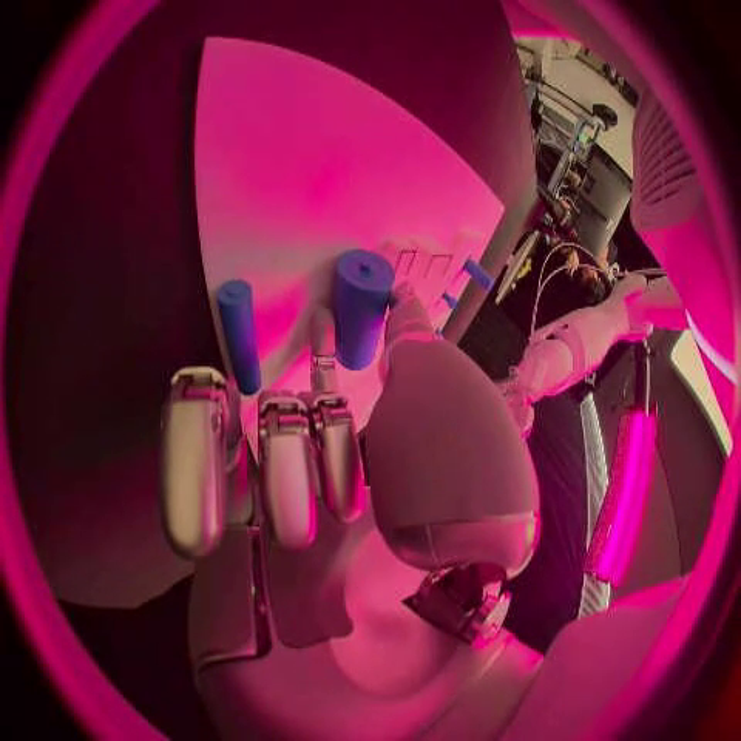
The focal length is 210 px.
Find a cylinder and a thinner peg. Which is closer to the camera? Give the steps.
Cylinder: at (362, 304), depth ~ 10.7 cm
Thinner peg: at (238, 332), depth ~ 7.6 cm
Comparison: 7.6 < 10.7
Answer: thinner peg
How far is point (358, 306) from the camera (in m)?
0.11
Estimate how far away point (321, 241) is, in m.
0.10
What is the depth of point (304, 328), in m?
0.13
